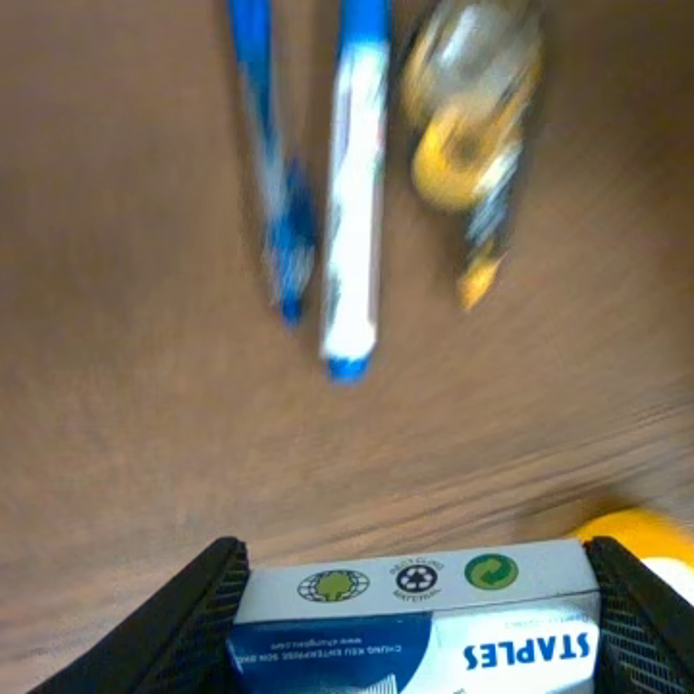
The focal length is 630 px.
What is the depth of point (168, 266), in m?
0.210
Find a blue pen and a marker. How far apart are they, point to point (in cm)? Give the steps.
Blue pen: pixel (282, 186), depth ≈ 20.0 cm
Marker: pixel (355, 164), depth ≈ 19.5 cm
Gap in the image plane ≈ 2.5 cm
Depth gap = 20.0 - 19.5 = 0.5 cm
Straight-line distance = √(gap in the image plane² + depth gap²) = √(2.5² + 0.5²) = 2.5 cm
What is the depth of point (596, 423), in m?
0.212
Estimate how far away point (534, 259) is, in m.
0.210
